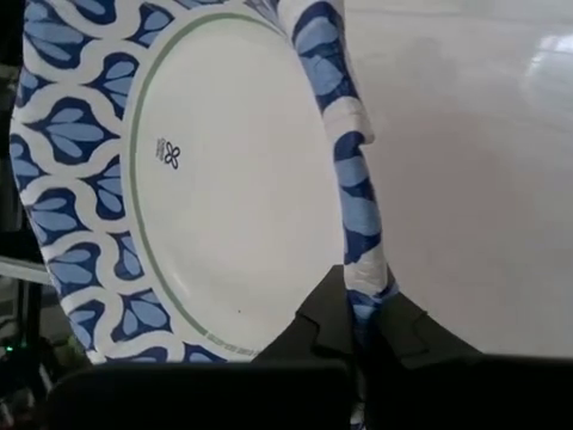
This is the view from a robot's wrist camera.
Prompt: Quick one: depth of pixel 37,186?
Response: The camera is 178 mm from pixel 37,186.

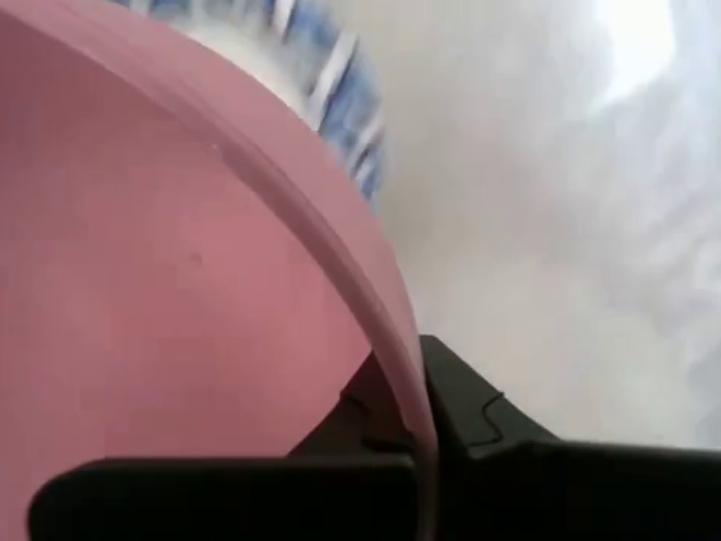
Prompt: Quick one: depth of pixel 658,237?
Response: The camera is 192 mm from pixel 658,237.

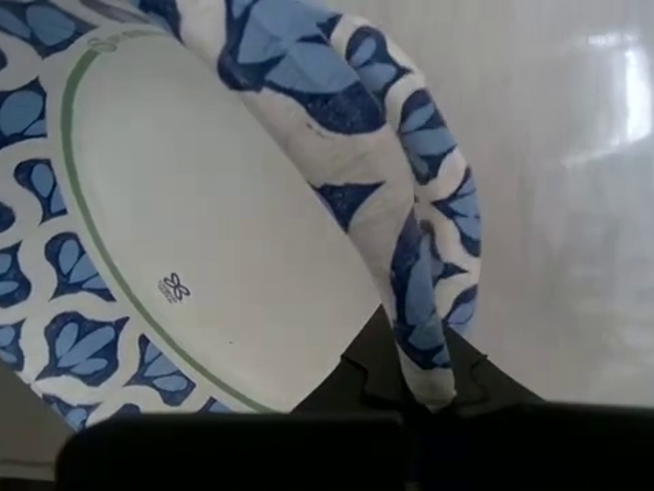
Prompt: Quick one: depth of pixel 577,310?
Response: The camera is 138 mm from pixel 577,310.

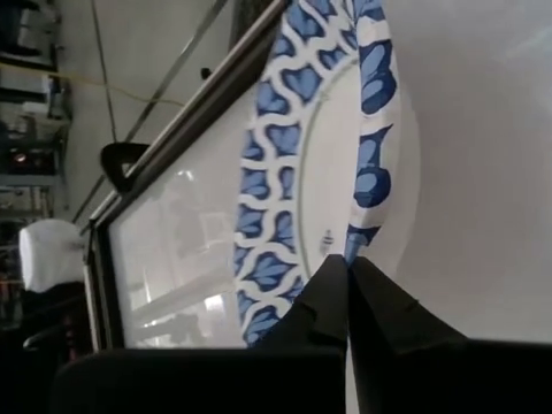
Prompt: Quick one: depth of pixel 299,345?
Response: The camera is 57 mm from pixel 299,345.

